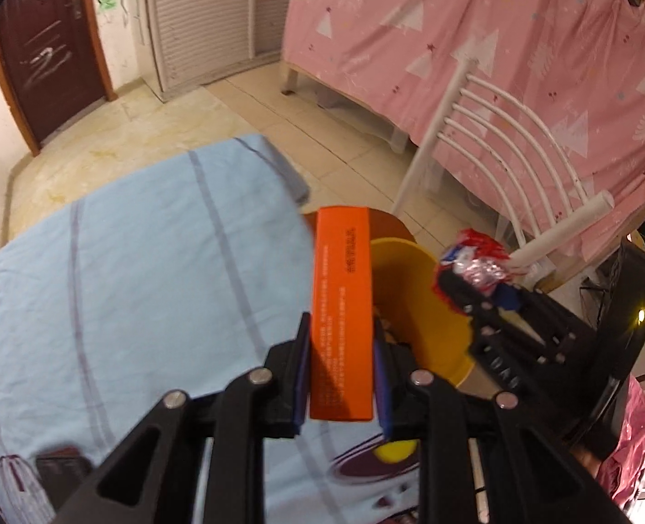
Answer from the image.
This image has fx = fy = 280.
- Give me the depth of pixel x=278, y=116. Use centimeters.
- About 150.6 centimeters.
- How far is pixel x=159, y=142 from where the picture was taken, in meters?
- It's roughly 1.333 meters from the lens.
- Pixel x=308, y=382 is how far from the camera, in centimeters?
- About 9.3 centimeters.
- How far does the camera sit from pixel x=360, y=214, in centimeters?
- Roughly 12.2 centimeters.
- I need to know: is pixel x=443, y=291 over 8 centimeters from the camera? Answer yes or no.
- yes
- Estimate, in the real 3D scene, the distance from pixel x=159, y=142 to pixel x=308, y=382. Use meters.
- Straight line: 1.720 meters.
